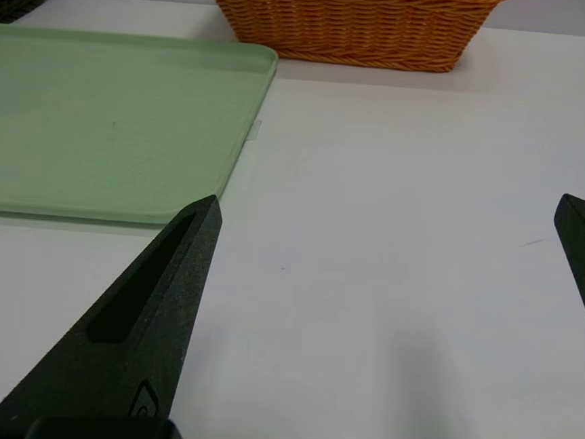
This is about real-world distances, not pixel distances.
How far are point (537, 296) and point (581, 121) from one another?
0.777 feet

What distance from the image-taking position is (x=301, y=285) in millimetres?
235

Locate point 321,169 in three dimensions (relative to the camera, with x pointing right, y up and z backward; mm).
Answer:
(22, 35, -313)

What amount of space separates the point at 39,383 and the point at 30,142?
0.32m

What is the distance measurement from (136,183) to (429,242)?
192 mm

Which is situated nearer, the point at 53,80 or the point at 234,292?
the point at 234,292

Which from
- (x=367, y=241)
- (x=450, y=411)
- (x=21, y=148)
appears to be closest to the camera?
(x=450, y=411)

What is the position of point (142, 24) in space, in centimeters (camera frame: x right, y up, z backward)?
(-16.8, 22.1, -52.6)

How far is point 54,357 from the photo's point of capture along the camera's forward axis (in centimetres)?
7.4

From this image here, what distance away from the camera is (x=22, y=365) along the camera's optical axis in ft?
0.67

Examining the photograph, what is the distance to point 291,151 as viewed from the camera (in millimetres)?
331

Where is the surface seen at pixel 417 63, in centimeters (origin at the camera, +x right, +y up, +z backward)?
(12.8, 15.8, -43.6)

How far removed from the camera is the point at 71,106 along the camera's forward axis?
1.237 ft

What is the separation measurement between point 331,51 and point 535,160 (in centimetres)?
22.9

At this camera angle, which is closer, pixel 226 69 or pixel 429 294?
pixel 429 294

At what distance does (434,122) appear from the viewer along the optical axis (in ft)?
1.20

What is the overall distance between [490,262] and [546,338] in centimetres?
5.4

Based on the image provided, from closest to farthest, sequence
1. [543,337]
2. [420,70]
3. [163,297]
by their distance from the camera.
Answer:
[163,297]
[543,337]
[420,70]

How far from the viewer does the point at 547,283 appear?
0.756 feet

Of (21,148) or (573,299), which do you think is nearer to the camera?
(573,299)

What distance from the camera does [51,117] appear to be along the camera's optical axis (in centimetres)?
36.4

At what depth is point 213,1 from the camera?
596mm

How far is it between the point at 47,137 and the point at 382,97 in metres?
0.27
